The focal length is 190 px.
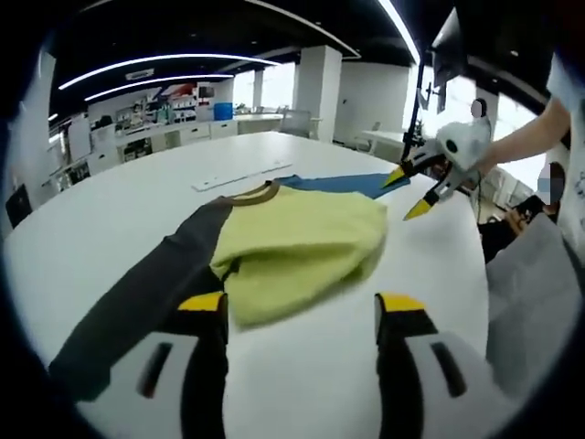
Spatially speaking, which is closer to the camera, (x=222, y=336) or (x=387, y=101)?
(x=222, y=336)

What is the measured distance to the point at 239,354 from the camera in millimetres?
135

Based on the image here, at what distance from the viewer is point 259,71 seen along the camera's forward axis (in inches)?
202.98

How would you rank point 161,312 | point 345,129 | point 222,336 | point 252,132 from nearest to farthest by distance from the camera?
point 222,336
point 161,312
point 252,132
point 345,129

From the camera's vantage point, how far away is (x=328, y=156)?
0.706 meters

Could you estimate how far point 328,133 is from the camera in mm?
4414

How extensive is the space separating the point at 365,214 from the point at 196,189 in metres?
0.357

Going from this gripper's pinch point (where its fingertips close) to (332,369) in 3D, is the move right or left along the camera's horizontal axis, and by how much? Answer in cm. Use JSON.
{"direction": "right", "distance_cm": 3.1}

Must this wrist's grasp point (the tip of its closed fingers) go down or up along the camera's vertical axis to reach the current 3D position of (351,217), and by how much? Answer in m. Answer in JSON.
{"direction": "up", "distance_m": 0.046}

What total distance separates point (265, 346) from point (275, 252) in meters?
0.103

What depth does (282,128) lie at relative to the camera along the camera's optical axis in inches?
112.87

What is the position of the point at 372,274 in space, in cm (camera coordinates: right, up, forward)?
(9.7, -8.0, 23.5)

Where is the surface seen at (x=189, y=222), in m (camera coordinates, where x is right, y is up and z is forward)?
(-0.177, -0.013, 0.272)

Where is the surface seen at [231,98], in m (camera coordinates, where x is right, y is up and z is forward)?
(-2.562, 4.357, 5.940)

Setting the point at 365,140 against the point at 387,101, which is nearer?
the point at 365,140

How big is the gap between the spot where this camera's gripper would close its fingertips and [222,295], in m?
0.050

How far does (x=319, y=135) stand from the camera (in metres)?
4.216

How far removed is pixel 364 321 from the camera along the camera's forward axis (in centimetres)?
17.5

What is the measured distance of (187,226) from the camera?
0.265 metres

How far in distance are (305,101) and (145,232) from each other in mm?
4611

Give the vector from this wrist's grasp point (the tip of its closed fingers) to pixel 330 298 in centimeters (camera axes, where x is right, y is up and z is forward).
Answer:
(3.7, -4.5, 7.8)

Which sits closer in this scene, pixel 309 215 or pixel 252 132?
pixel 309 215

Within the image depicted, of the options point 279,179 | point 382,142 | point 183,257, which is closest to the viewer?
point 183,257

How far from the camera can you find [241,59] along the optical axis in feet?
14.583

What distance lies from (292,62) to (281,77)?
0.625 metres

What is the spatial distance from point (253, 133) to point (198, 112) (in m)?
2.066

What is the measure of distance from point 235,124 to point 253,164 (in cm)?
213.3
